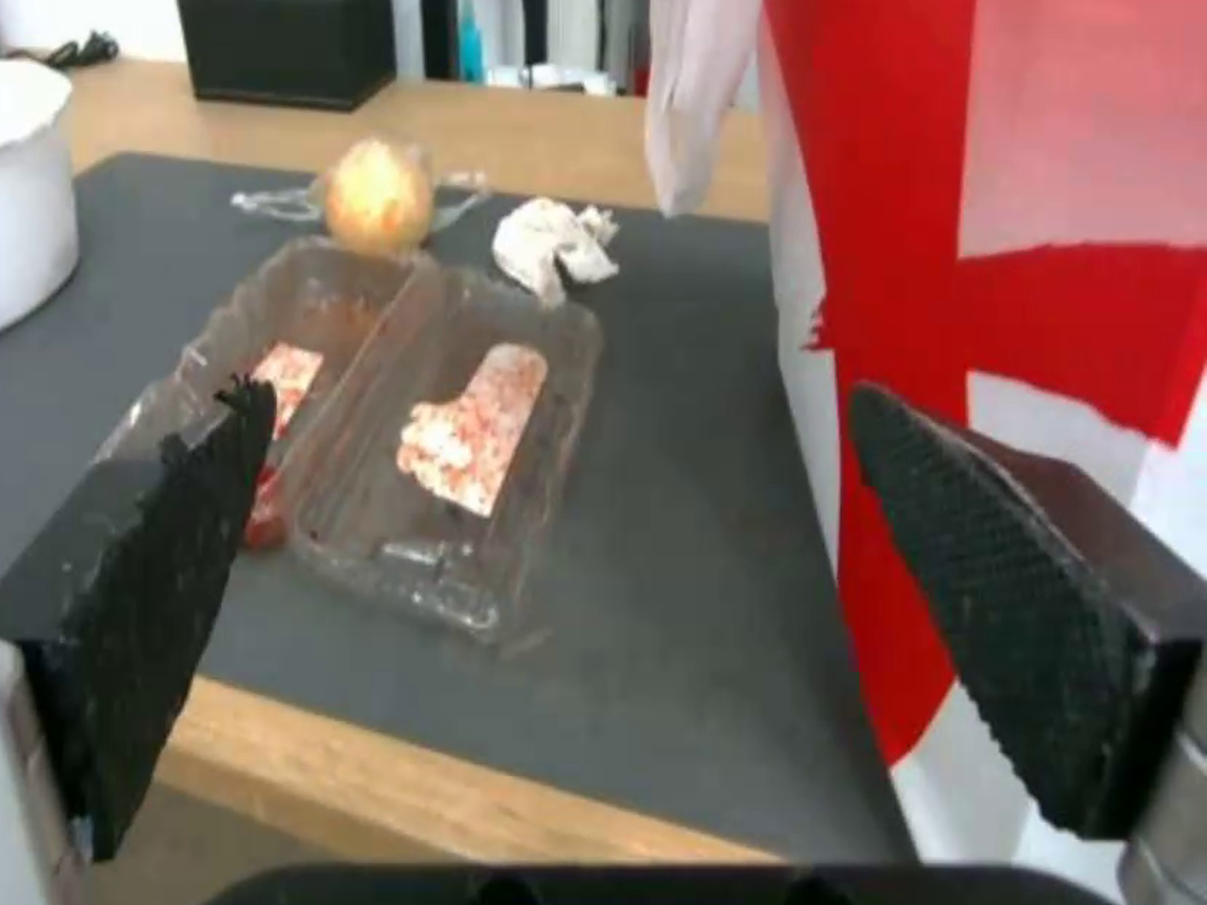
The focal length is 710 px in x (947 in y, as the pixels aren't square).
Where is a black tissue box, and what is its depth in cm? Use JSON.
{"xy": [277, 41], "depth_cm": 75.1}
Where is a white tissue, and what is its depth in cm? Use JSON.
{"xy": [542, 229], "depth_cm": 49.1}
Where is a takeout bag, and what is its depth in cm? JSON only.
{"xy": [983, 60], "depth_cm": 15.8}
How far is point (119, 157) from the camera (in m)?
0.68
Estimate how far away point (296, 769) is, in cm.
25.1
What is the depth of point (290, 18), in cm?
73.6
